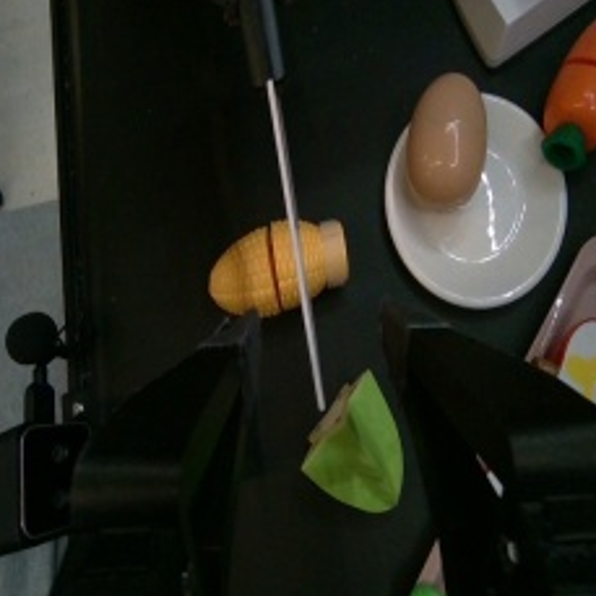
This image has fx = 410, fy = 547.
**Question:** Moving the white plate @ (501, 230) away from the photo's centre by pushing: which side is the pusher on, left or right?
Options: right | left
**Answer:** left

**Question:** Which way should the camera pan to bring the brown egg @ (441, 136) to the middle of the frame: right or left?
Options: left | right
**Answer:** right

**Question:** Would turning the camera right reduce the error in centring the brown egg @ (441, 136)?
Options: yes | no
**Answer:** yes

